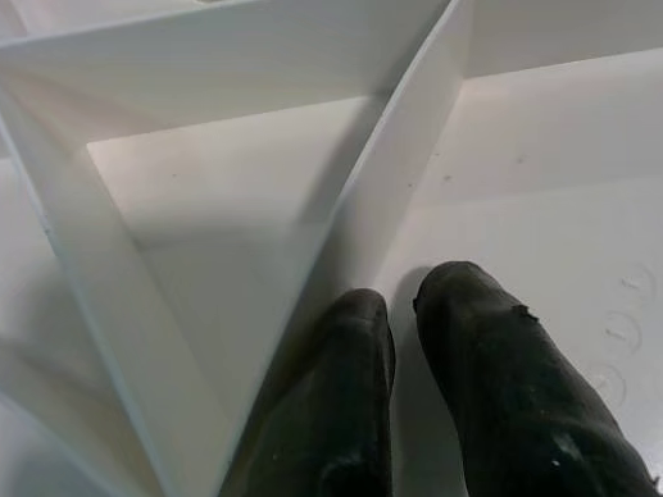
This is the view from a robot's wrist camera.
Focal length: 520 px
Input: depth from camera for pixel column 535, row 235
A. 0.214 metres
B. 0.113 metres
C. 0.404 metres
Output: B. 0.113 metres
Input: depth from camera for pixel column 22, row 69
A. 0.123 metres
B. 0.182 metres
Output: A. 0.123 metres
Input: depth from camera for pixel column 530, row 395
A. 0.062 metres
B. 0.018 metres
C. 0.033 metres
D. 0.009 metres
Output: A. 0.062 metres
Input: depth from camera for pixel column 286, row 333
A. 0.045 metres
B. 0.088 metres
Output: B. 0.088 metres
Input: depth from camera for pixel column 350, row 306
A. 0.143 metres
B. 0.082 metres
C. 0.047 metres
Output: B. 0.082 metres
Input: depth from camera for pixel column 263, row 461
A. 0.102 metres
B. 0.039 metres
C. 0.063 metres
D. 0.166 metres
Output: C. 0.063 metres
